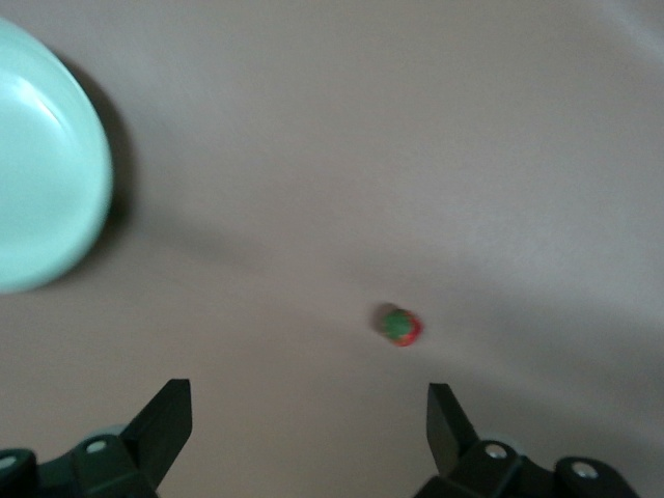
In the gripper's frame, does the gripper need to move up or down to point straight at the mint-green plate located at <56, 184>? up
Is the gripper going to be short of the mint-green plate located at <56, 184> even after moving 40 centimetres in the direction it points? Nope
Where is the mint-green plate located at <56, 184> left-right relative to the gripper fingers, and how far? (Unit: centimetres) left 20.9
